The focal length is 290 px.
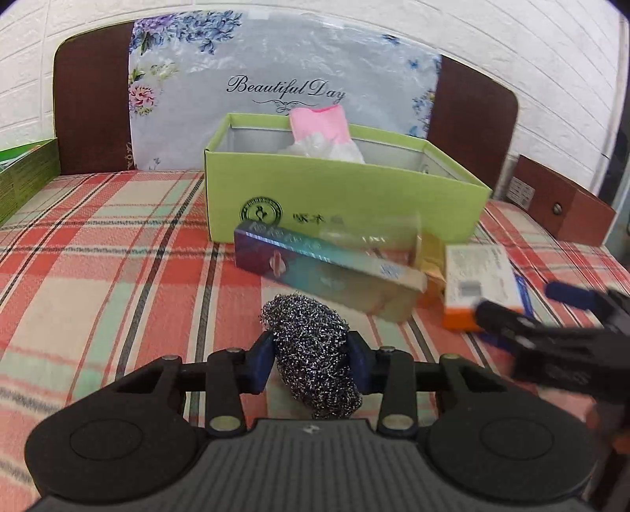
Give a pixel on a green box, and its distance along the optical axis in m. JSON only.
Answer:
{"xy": [347, 205], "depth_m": 0.249}

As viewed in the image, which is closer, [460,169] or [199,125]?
[460,169]

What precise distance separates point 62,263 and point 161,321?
0.14m

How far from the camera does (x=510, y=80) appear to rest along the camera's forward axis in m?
0.39

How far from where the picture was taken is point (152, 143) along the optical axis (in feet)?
1.24

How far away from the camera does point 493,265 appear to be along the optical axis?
22.7 cm

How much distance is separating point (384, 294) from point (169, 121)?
0.39m

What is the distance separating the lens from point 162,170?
1.292 ft

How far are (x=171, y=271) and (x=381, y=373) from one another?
0.634ft

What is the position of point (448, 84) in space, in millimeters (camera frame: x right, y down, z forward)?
(232, -308, 384)

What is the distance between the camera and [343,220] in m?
0.26

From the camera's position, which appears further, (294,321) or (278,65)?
(278,65)

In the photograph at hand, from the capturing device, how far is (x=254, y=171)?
0.713 ft

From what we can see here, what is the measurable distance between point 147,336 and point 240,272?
9.3 cm

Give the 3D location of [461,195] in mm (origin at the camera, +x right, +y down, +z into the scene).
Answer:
(148, -70, 256)

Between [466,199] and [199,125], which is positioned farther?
[199,125]

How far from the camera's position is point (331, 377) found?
124 millimetres

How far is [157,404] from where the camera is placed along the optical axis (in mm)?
61
